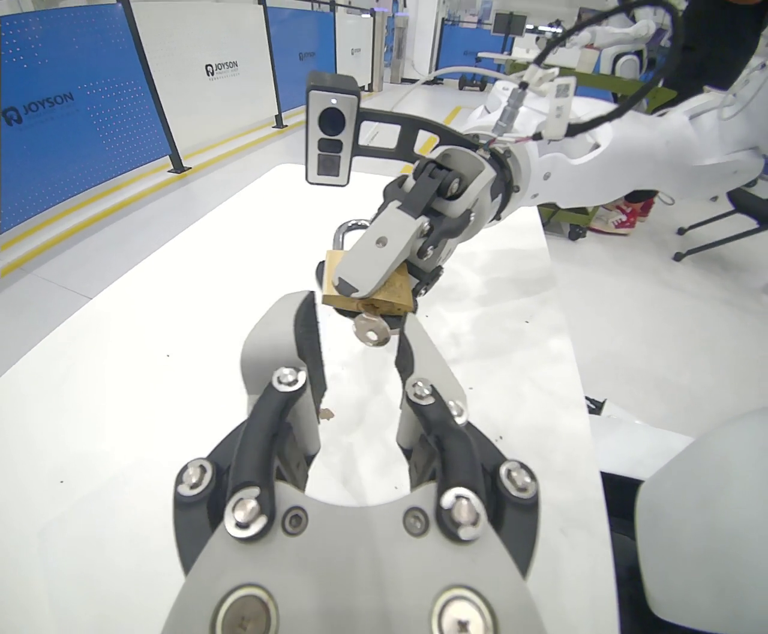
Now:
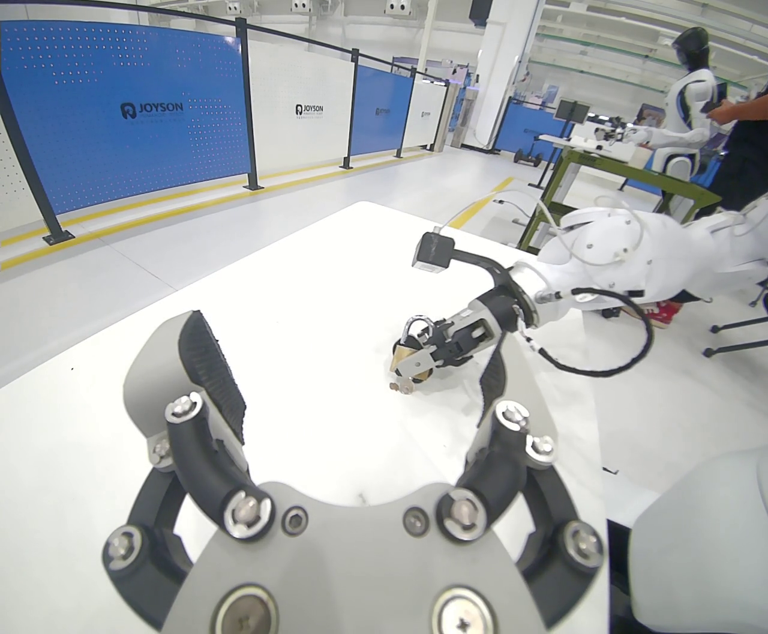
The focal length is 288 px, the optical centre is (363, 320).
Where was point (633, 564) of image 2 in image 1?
[644, 544]
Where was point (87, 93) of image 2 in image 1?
out of view
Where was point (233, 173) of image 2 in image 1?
[151, 158]
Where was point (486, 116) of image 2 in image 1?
[421, 43]
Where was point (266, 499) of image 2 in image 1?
on the gripper
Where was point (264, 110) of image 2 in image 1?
[170, 79]
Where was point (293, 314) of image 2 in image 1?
[190, 335]
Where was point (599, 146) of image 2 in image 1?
[542, 55]
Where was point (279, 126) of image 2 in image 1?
[191, 94]
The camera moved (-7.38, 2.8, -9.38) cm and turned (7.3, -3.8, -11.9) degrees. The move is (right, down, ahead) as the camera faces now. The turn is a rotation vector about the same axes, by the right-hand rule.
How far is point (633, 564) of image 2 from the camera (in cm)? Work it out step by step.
Match in image 1: (644, 544)
Lens distortion: too large to triangulate
Estimated depth ≈ 30.9 cm
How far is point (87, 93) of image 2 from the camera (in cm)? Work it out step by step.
Match in image 1: out of view, so can't triangulate
Estimated depth ≈ 133.3 cm
